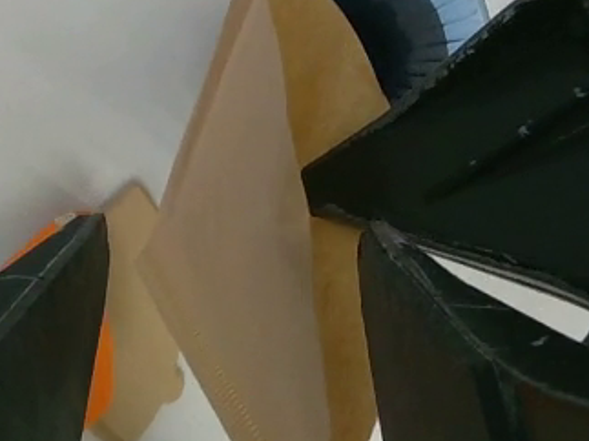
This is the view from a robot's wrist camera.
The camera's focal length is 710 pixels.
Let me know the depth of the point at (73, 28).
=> That's 41.1 centimeters.
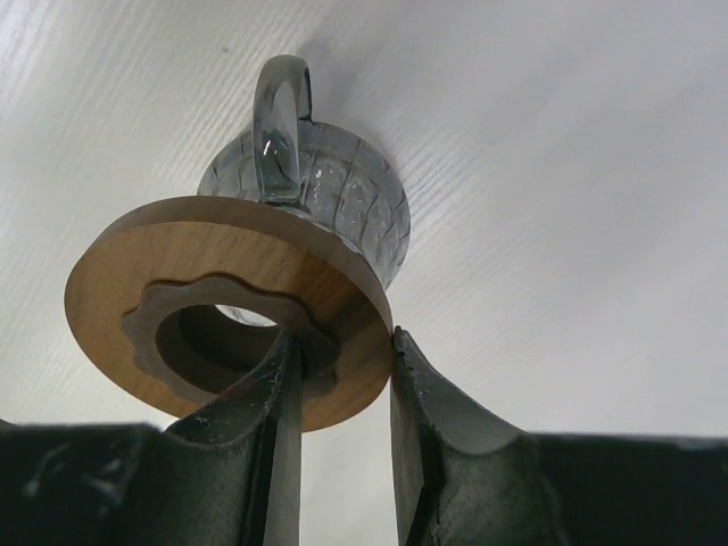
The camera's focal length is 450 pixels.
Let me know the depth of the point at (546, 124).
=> That's 22.3 centimeters.
